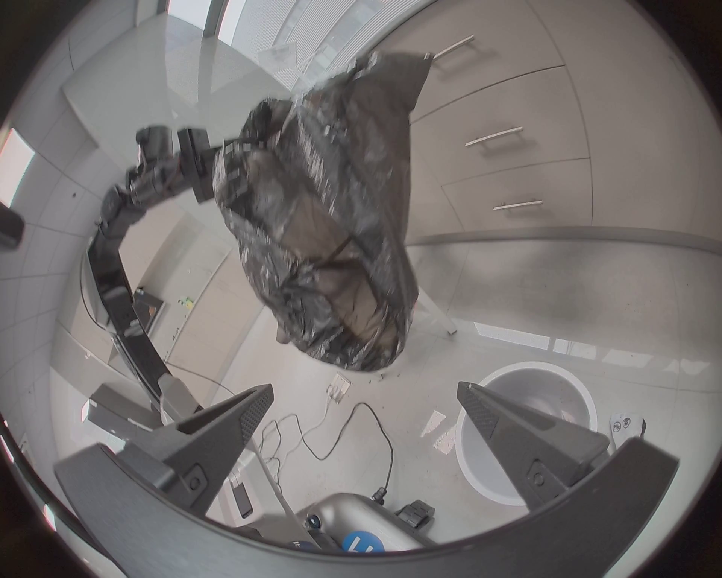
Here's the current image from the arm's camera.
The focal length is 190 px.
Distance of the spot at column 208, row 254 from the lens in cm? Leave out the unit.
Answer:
207.3
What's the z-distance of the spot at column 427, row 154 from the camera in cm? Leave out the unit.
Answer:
49.3
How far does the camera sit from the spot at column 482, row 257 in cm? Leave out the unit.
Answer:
70.4
